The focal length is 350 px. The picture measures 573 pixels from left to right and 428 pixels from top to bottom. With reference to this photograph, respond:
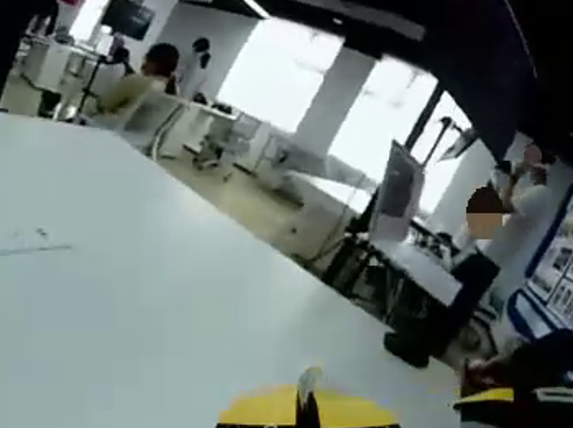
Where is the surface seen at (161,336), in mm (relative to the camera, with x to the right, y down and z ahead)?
(-138, 133, 345)

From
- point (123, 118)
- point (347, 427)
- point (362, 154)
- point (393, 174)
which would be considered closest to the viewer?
point (347, 427)

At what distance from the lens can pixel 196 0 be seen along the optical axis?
18.909 feet

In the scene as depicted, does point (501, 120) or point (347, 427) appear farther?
point (501, 120)

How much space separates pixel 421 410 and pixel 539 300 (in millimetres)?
3310

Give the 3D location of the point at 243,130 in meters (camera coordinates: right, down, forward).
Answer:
(-0.583, -1.135, 4.597)

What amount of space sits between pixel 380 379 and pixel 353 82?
15.789 feet

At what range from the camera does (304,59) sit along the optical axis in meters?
4.970

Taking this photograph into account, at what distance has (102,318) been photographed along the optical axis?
12.61 inches

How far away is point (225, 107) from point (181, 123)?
36.56 inches

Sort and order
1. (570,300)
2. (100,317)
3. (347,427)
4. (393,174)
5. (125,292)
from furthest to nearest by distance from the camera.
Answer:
(570,300) > (393,174) > (125,292) > (100,317) > (347,427)

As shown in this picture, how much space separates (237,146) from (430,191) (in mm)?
2618

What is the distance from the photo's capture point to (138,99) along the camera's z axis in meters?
1.637

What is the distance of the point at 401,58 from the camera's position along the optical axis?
441.1 cm

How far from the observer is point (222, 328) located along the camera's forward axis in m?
0.418

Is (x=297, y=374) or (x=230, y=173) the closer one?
(x=297, y=374)

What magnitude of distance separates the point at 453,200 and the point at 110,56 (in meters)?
4.339

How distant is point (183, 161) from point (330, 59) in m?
2.618

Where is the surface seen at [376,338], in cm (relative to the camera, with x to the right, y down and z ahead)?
(16.4, 22.9, 59.3)

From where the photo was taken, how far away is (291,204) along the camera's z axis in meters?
4.748

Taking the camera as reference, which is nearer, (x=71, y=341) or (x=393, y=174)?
(x=71, y=341)

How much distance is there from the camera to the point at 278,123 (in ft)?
16.666

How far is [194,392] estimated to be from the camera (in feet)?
0.971
